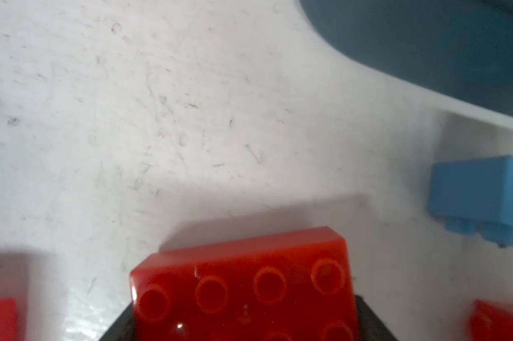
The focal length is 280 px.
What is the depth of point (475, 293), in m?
0.108
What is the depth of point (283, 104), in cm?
11.1
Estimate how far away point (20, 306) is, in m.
0.097
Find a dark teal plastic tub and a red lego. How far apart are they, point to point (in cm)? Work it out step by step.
Dark teal plastic tub: pixel (489, 3), depth ≈ 5.6 cm
Red lego: pixel (243, 306), depth ≈ 7.7 cm
Gap in the image plane ≈ 8.5 cm
Depth gap = 7.7 - 5.6 = 2.1 cm
Straight-line distance = sqrt(gap in the image plane^2 + depth gap^2) = sqrt(8.5^2 + 2.1^2) = 8.8 cm
